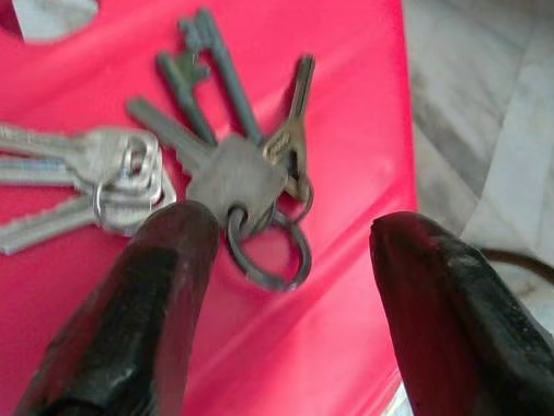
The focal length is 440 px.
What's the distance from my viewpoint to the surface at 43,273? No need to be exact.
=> Around 0.11 metres
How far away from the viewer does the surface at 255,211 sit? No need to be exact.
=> Around 0.12 metres
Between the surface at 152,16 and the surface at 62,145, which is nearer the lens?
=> The surface at 62,145
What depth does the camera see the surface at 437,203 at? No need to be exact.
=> Around 0.71 metres
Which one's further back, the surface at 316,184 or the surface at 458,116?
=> The surface at 458,116
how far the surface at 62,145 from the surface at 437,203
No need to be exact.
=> Around 0.68 metres
